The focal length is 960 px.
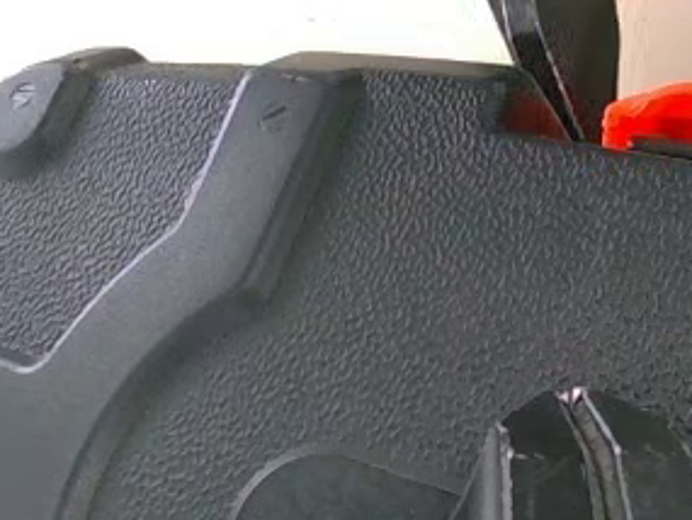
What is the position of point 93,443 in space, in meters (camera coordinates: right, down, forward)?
(-0.034, 0.025, 0.134)

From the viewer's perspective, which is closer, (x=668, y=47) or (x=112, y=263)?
(x=112, y=263)

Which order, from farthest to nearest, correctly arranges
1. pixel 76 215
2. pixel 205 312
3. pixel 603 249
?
pixel 76 215, pixel 205 312, pixel 603 249

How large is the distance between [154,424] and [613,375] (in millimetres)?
63

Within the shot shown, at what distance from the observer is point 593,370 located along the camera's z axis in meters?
0.106

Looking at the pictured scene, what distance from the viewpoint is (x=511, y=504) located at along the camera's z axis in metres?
0.068

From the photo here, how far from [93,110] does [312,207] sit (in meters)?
0.052

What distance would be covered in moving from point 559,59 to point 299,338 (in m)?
0.061

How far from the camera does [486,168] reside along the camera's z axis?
126mm

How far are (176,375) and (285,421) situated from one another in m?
0.023

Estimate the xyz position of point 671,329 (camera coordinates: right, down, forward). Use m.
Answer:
(0.037, 0.008, 0.105)

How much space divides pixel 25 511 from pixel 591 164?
87 millimetres

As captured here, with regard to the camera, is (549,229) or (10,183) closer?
(549,229)

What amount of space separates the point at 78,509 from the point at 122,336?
0.083ft

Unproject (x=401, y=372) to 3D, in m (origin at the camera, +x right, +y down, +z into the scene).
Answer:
(0.007, 0.014, 0.116)

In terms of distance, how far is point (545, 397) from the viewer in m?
0.093

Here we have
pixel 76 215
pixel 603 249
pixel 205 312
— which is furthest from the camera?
pixel 76 215

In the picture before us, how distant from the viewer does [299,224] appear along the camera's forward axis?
14.0 centimetres

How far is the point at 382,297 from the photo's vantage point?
0.404ft

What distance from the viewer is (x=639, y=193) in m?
0.114

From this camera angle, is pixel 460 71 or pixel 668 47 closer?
pixel 460 71

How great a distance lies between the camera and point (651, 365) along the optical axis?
0.340ft

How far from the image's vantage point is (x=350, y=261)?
12.9 cm
